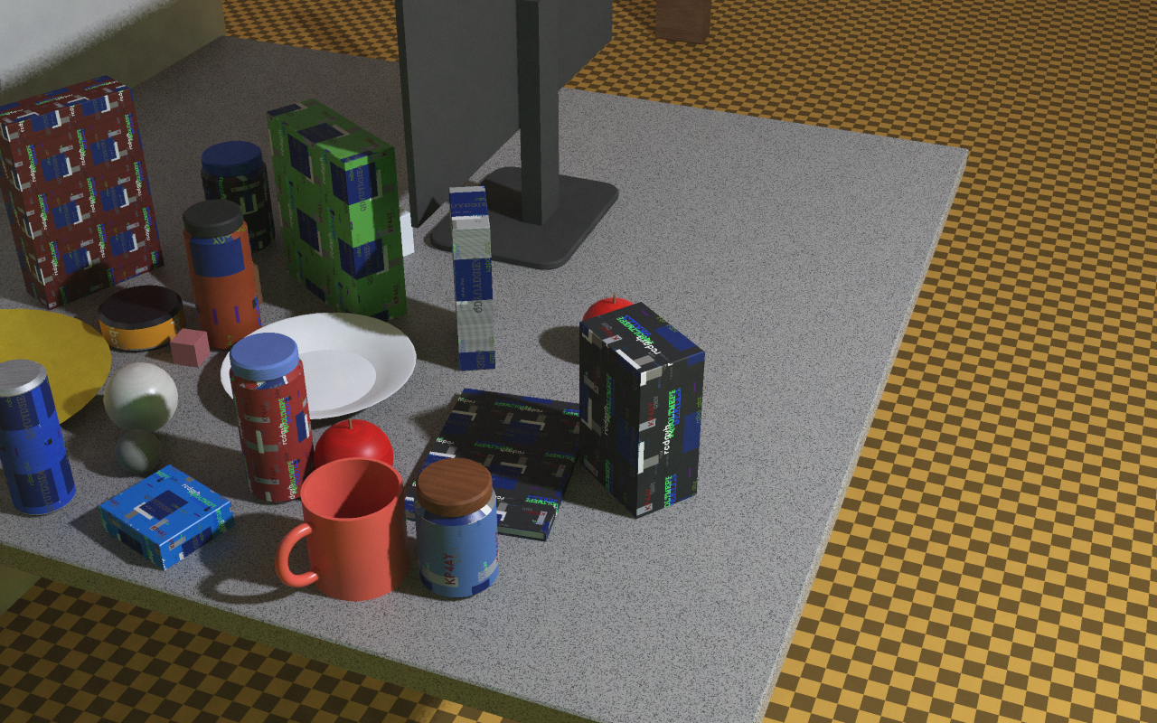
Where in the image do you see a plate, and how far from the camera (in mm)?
[343,360], 1418 mm

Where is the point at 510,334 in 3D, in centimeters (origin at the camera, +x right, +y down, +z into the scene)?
(-7.2, -2.8, 146.6)

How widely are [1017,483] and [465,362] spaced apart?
3.877 ft

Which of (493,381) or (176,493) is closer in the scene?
(176,493)

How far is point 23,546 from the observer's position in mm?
1186

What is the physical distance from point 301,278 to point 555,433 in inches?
16.03

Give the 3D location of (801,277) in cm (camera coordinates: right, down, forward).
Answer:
(24.9, -9.4, 156.6)

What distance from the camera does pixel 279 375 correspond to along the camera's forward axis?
1.162 m

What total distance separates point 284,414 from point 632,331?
302 millimetres

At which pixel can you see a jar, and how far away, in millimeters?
[272, 415], 1176 millimeters

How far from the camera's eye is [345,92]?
2.008 meters

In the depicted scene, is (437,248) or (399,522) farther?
(437,248)

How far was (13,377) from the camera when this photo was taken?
1160 millimetres

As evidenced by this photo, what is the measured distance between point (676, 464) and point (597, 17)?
76.2 cm

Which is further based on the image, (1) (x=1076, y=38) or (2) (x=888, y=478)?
(1) (x=1076, y=38)

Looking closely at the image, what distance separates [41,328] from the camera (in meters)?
1.455

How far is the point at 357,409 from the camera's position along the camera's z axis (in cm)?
131.2

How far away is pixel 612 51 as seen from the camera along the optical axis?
381.5 cm

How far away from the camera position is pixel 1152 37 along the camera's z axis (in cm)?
390.3
